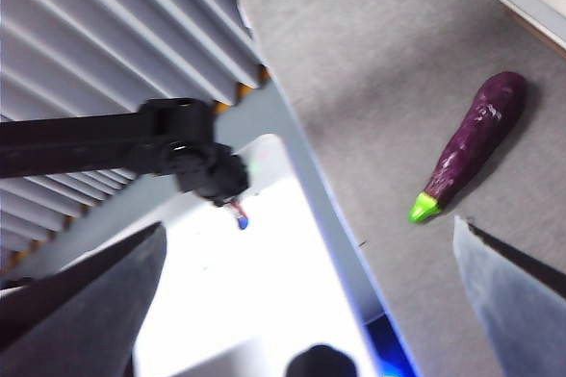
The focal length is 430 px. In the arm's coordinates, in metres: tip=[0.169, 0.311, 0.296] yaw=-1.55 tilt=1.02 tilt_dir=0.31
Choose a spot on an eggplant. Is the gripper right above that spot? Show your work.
Eggplant: at (474, 141)
Where the gripper would land: (460, 359)
Gap right in the image ~ 0.048 m
Gap up in the image ~ 0.173 m
Image right, in the arm's axes = (cos(yaw), sin(yaw)) = (cos(-1.55), sin(-1.55)) = (0.021, -1.000)
Image up, in the arm's axes = (-sin(yaw), cos(yaw)) = (1.000, 0.021)
Move = gap right * image right + gap up * image up = 0.048 * (0.021, -1.000) + 0.173 * (1.000, 0.021) = (0.174, -0.044) m
New position = tip + move = (0.169, 0.311) + (0.174, -0.044) = (0.343, 0.267) m
Length of the move = sqrt(0.174**2 + (-0.044)**2) = 0.179 m
Lined up (within 0.02 m)? 0.179 >= 0.02, so no
